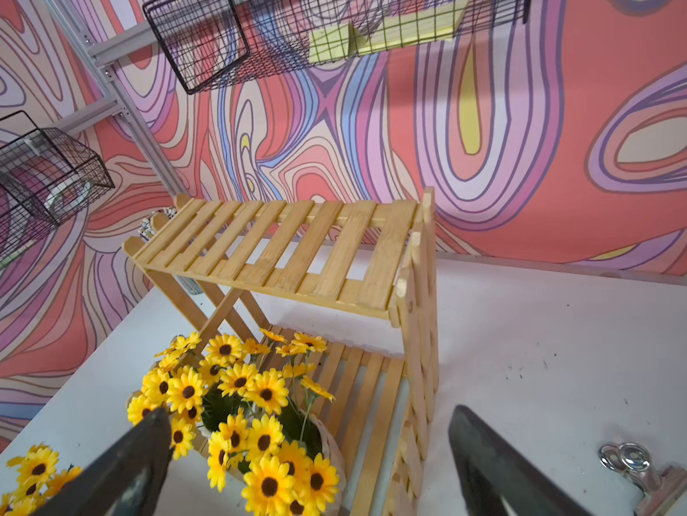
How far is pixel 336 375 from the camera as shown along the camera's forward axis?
0.45m

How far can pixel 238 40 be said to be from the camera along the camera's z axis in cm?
48.8

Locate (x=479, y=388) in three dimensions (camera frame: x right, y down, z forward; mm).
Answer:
(178, 163, 408)

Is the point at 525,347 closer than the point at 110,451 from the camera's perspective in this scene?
No

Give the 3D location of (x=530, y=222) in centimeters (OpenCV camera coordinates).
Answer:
(30.4, -5.5, 51.2)

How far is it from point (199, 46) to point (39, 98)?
35.2cm

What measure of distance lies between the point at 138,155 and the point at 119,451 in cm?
85.5

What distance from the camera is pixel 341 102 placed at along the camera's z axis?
0.50 m

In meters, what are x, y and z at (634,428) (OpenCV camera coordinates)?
(0.315, 0.174, 0.354)

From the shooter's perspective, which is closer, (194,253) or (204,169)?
(194,253)

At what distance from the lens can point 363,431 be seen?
0.39 m

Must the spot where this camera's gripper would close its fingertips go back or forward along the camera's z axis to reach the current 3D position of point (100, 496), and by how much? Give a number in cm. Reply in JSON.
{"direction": "back", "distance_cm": 3.9}

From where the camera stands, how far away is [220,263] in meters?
0.26

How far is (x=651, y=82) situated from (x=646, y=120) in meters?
0.04

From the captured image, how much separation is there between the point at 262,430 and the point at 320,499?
0.07m

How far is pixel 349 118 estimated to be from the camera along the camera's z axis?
0.51 meters

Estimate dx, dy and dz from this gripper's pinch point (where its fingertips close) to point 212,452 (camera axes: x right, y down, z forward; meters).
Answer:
(-0.100, 0.101, 0.136)

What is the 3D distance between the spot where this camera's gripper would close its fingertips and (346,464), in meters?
0.32

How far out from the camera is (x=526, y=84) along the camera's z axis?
400mm

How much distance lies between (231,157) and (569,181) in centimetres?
64.7

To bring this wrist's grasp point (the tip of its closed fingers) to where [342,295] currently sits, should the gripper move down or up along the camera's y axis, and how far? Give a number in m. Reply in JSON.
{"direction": "up", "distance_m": 0.027}

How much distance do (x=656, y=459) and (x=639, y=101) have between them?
0.36m

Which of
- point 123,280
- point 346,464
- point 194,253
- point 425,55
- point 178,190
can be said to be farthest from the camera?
point 178,190

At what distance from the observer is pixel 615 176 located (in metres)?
0.43

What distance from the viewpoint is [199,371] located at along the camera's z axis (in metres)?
0.31

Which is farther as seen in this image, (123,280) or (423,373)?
(123,280)

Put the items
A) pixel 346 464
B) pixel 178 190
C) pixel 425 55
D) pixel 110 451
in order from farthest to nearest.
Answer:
pixel 178 190 → pixel 425 55 → pixel 346 464 → pixel 110 451
